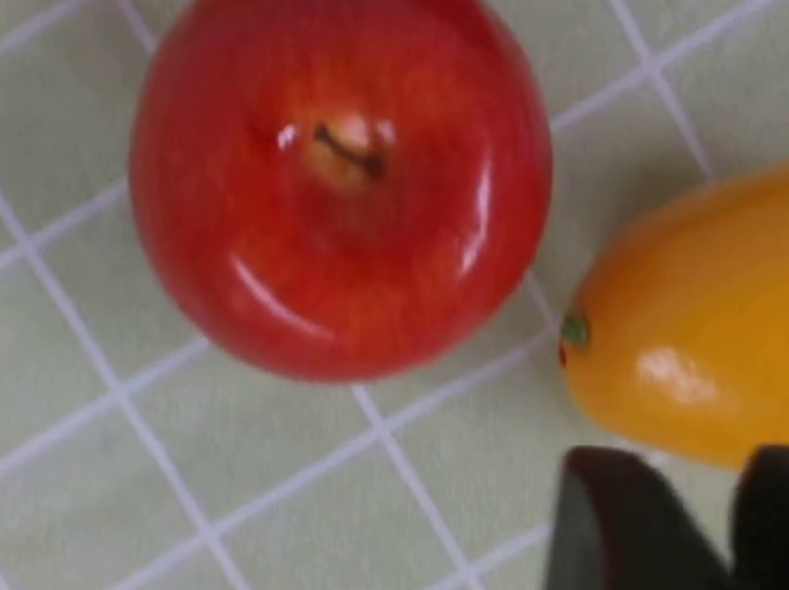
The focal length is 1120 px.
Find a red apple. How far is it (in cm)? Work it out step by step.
Position in the image: (344, 143)
Endpoints: (130, 162), (550, 162)
Size in pixels = 550 − 130 = 420 px
True size ≈ 7.7 cm
Depth = focal length × true size ÷ size in pixels = 1120 × 7.7 ÷ 420 = 20.5 cm
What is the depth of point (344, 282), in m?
0.195
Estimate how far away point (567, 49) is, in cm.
25.4
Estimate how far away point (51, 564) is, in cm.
26.7
